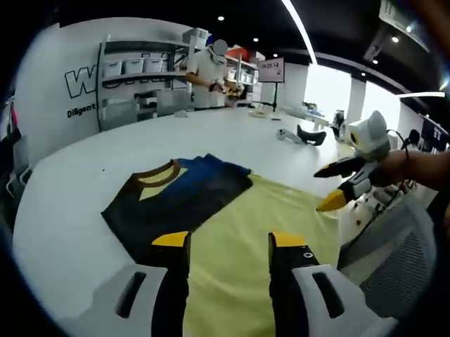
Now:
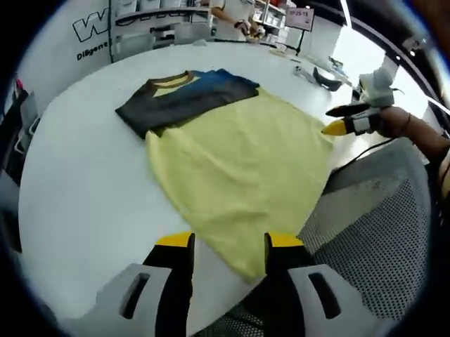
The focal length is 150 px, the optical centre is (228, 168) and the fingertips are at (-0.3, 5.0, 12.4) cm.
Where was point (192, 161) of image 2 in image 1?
[200, 291]
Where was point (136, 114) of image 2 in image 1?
[126, 228]
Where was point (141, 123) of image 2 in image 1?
[132, 242]
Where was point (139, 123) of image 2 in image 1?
[130, 243]
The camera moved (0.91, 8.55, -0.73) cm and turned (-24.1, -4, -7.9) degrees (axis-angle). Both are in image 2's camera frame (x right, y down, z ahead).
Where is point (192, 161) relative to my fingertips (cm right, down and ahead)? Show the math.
In image 1: (200, 291)
Lens distortion: too large to triangulate
Depth ≈ 19.2 cm
Right of the camera ≈ -4.8 cm
Down from the camera ≈ -0.8 cm
Offset = (right, down, depth) - fingertips = (-4.8, -0.8, 19.2) - (-0.3, 5.0, 12.4) = (-4.5, -5.8, 6.8) cm
Would closing now pinch that exact spot? no
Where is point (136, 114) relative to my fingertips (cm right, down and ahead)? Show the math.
In image 1: (126, 228)
Lens distortion: too large to triangulate
Depth ≈ 22.8 cm
Right of the camera ≈ -17.1 cm
Down from the camera ≈ -10.0 cm
Offset = (right, down, depth) - fingertips = (-17.1, -10.0, 22.8) - (-0.3, 5.0, 12.4) = (-16.8, -15.0, 10.4) cm
Would closing now pinch that exact spot? no
